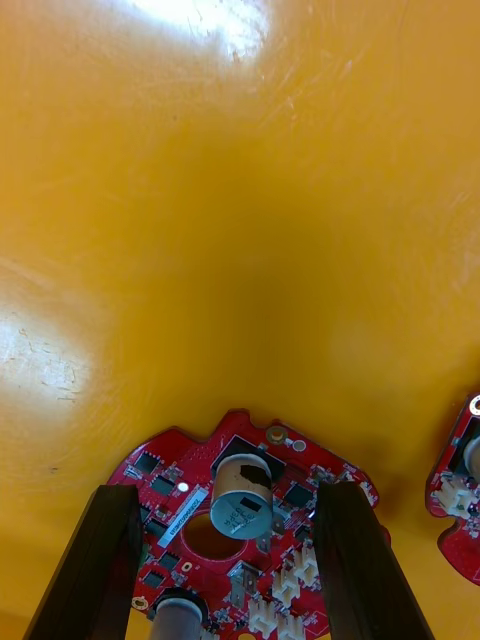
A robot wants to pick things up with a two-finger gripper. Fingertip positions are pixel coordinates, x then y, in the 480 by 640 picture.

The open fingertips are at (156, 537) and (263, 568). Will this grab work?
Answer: No

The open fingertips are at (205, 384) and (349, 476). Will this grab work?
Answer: No

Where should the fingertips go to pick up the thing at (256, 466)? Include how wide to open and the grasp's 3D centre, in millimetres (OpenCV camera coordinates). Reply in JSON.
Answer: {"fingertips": [[175, 472], [311, 489]], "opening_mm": 38, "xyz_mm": [3, 48, 109]}

